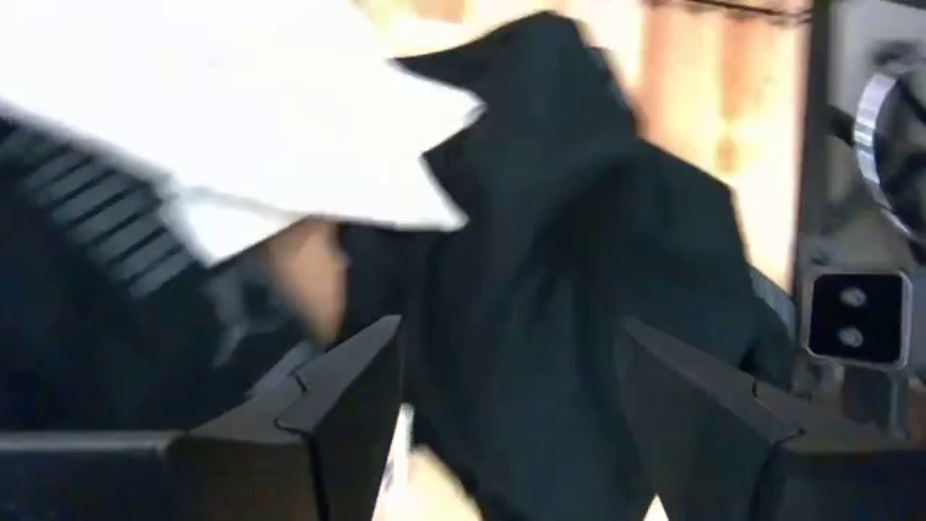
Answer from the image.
Current distance from fingertips to the black cloth at <596, 243>?
Options: 135 millimetres | 196 millimetres
Answer: 135 millimetres
